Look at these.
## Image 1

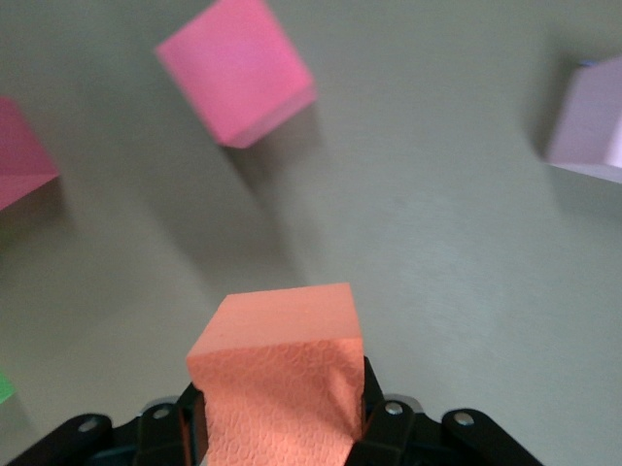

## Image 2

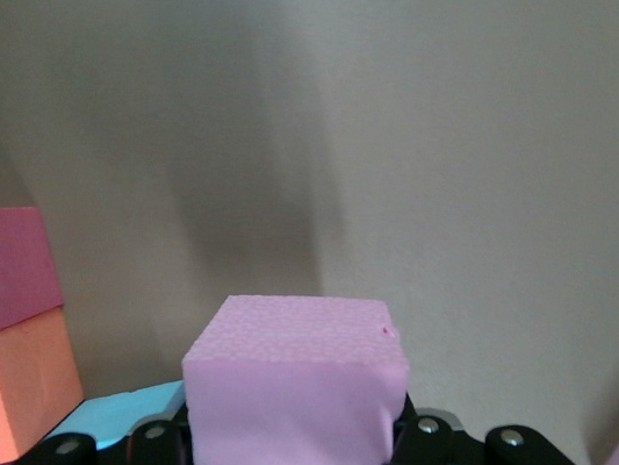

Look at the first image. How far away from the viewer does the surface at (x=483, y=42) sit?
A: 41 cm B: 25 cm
B
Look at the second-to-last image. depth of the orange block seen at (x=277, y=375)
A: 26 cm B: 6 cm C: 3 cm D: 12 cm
D
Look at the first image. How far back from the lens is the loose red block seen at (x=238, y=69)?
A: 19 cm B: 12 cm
A
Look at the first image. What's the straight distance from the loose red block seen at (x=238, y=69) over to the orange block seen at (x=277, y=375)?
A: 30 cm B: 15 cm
B
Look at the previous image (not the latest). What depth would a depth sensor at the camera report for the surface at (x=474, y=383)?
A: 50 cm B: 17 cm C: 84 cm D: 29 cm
D
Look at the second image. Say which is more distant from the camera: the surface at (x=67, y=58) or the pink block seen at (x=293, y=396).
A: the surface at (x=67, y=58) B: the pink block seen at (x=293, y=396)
A
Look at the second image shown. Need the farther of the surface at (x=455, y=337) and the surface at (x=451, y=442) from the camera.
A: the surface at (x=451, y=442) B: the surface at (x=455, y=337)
B
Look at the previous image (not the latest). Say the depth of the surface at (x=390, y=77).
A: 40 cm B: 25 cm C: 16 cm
B
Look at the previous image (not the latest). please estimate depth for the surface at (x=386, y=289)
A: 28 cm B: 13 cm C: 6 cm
A
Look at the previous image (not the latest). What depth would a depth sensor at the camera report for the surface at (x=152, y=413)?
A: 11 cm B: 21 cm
A
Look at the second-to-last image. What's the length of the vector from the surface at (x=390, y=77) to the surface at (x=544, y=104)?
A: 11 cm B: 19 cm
A
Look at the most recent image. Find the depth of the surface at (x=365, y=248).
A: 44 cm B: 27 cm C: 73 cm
B
